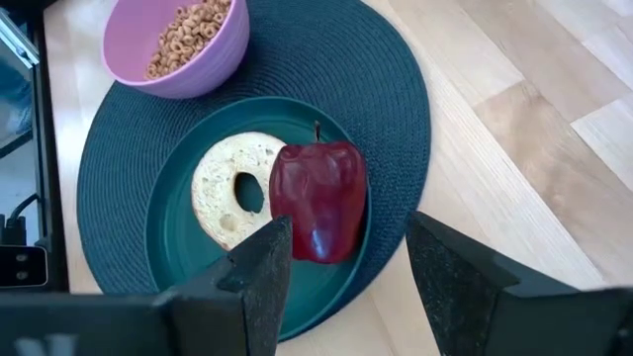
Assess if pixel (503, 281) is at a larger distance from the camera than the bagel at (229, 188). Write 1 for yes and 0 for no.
0
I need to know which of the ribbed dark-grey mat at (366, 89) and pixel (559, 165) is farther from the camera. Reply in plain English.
The ribbed dark-grey mat at (366, 89) is further away.
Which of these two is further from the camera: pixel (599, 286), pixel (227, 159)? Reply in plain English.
It's pixel (227, 159).
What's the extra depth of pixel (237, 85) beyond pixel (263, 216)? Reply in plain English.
I'd say 0.076m.
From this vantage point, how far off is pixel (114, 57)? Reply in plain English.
I'd say 0.319m.
